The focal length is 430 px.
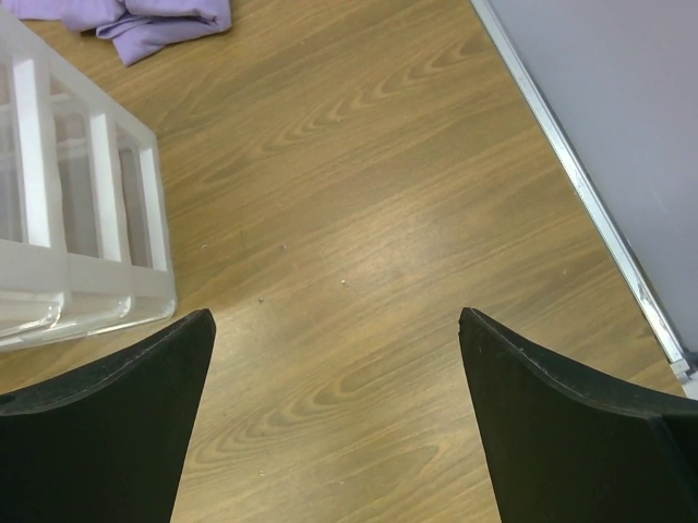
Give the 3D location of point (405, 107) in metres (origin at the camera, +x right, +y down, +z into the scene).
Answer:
(0.046, -0.137, 0.373)

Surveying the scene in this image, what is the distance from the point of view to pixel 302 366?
352 mm

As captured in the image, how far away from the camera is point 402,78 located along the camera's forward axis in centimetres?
37.7

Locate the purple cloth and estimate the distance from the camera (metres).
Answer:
(164, 22), 0.371 metres

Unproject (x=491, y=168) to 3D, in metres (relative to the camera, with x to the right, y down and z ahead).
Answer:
(0.119, -0.081, 0.364)

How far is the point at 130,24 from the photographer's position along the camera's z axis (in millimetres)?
373

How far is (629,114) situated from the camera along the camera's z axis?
0.33 meters

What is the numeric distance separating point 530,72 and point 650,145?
5.20 inches

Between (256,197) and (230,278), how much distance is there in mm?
73

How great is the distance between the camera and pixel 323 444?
344 millimetres

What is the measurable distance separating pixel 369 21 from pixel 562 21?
0.16 m

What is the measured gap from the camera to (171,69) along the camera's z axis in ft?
1.27

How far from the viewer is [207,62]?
1.269 feet

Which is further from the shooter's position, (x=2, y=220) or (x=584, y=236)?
(x=584, y=236)

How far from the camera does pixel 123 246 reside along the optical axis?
0.29 metres

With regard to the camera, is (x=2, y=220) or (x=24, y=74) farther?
(x=24, y=74)

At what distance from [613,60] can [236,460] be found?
1.412 ft

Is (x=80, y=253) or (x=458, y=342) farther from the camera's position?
(x=458, y=342)
